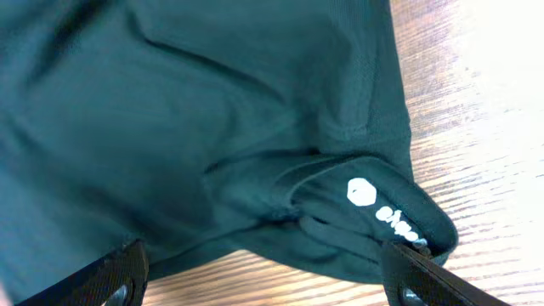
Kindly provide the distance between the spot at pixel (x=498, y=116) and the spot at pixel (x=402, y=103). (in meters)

0.053 m

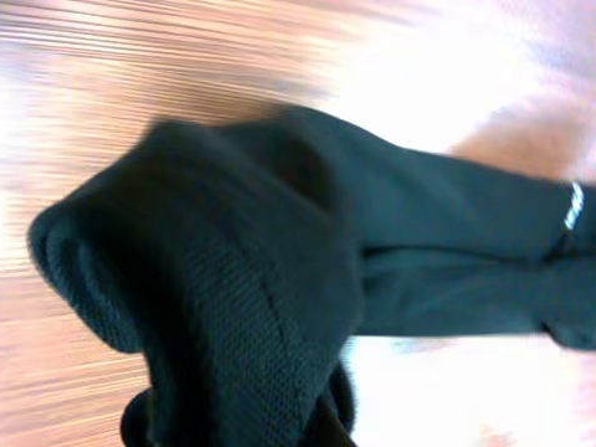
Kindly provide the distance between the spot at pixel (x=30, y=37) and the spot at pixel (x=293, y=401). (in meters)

0.177 m

